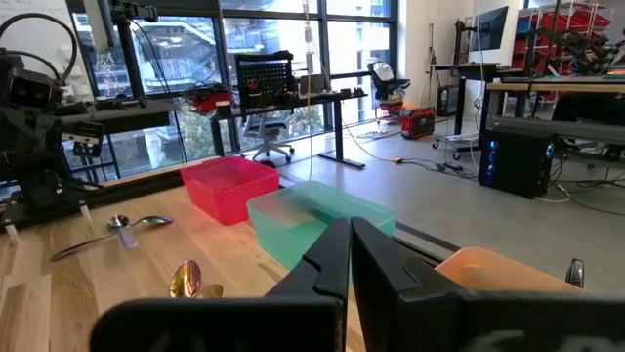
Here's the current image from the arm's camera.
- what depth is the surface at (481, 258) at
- 31.1 cm
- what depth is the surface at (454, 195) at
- 263.6 cm
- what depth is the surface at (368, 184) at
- 300.0 cm
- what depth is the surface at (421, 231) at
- 213.5 cm
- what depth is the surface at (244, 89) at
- 161.4 cm
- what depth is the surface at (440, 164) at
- 330.6 cm
